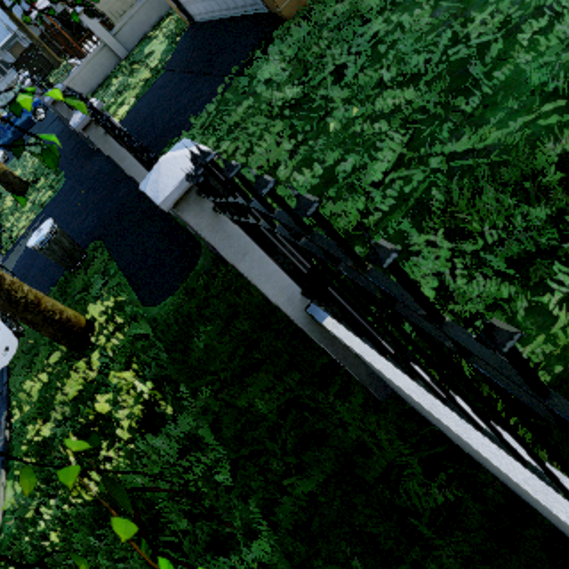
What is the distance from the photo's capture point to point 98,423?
21.9 feet

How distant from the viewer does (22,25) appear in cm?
3424

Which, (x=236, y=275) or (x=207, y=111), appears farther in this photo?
(x=207, y=111)

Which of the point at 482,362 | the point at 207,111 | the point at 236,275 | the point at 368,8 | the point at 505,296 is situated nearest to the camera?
the point at 482,362

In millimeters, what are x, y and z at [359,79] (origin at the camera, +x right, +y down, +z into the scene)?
(976, -2778, 7549)

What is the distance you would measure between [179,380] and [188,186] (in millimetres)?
3760

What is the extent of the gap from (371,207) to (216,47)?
28.2ft

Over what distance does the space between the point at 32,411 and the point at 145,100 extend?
9459 millimetres

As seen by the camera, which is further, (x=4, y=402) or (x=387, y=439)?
(x=4, y=402)

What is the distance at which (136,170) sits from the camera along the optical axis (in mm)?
6693

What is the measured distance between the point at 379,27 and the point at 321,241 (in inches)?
301

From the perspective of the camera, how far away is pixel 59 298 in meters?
10.1

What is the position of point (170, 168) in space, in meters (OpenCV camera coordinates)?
(-0.67, -0.68, 3.22)

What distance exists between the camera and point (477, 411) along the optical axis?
2.15m

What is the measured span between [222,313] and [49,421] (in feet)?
10.4

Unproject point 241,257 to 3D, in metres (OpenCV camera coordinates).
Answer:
(-0.28, -0.18, 3.56)

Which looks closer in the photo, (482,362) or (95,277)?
(482,362)

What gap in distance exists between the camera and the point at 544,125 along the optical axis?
17.8 feet

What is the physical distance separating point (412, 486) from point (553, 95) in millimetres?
3834

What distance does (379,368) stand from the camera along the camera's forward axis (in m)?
3.27

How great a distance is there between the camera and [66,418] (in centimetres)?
733

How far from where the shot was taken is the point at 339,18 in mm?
9207

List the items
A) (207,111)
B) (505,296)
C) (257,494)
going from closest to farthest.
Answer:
(505,296)
(257,494)
(207,111)
